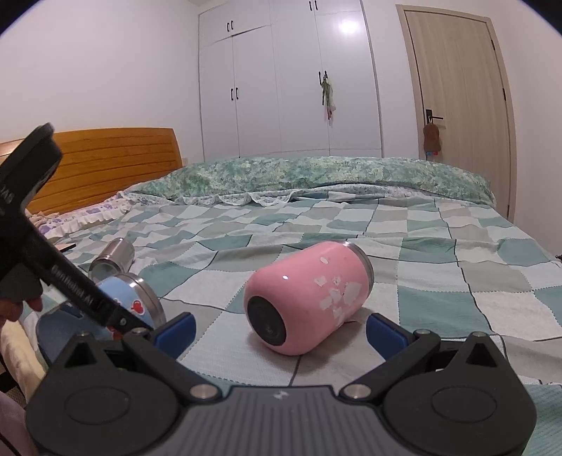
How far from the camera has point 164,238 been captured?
2.087ft

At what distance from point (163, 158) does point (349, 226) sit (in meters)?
1.864

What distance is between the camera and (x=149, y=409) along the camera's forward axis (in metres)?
0.045

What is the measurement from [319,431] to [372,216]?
69.5cm

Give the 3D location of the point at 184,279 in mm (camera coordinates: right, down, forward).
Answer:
(-151, 40, 385)

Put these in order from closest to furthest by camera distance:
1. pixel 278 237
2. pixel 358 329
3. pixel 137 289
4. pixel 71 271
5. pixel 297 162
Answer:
pixel 71 271 → pixel 137 289 → pixel 358 329 → pixel 278 237 → pixel 297 162

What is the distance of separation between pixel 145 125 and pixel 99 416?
7.523 ft

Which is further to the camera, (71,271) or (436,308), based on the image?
(436,308)

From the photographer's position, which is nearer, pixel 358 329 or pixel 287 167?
pixel 358 329

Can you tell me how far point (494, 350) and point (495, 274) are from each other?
0.322m

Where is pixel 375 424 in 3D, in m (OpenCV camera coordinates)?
(0.020, 0.036, 0.044)

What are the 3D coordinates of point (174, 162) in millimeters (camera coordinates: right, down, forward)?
(-934, -780, 2020)

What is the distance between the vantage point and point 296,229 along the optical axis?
59.5 centimetres

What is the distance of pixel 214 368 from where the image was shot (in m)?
0.200

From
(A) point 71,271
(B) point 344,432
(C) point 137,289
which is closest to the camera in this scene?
(B) point 344,432

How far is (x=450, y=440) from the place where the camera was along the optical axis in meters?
0.034

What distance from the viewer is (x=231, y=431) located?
0.043 meters

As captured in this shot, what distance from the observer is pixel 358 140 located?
6.294 ft

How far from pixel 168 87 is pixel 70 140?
114.8 centimetres

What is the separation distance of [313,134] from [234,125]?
30.90 inches

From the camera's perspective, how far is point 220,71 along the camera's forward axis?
2.105 meters

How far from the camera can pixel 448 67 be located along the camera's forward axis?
1386 millimetres

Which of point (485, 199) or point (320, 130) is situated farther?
point (320, 130)
